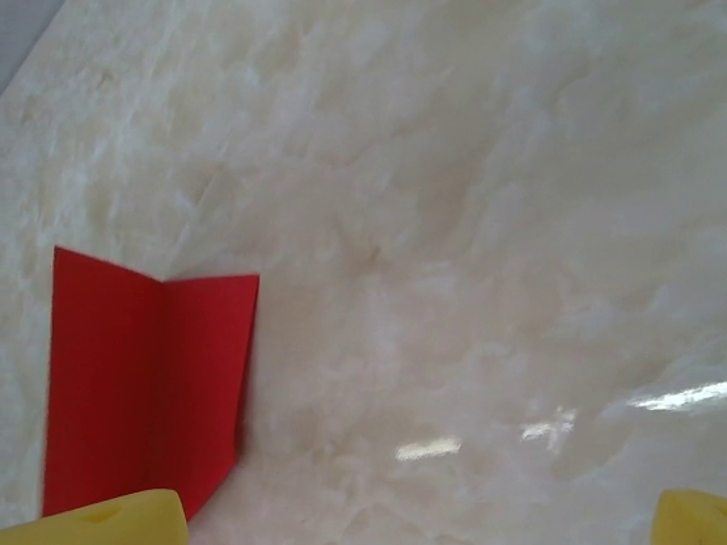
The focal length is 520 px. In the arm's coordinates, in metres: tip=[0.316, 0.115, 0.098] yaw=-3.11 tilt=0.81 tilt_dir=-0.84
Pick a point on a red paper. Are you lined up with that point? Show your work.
Red paper: at (149, 353)
Going straight down, the gripper lands at: (573, 459)
Error right in the image ≈ -0.233 m
Error up in the image ≈ 0.044 m
Image right, in the arm's axes = (cos(yaw), sin(yaw)) = (cos(-3.11), sin(-3.11)) = (-1.000, -0.032)
Image up, in the arm's axes = (-sin(yaw), cos(yaw)) = (0.032, -1.000)
Move = error right × image right + error up × image up = -0.233 × (-1.000, -0.032) + 0.044 × (0.032, -1.000) = (0.234, -0.037) m
New position = tip + move = (0.316, 0.115) + (0.234, -0.037) = (0.550, 0.078) m
Length of the move = √(0.234² + (-0.037)²) = 0.237 m
Lined up (within 0.02 m)? 0.237 ≥ 0.02, so no
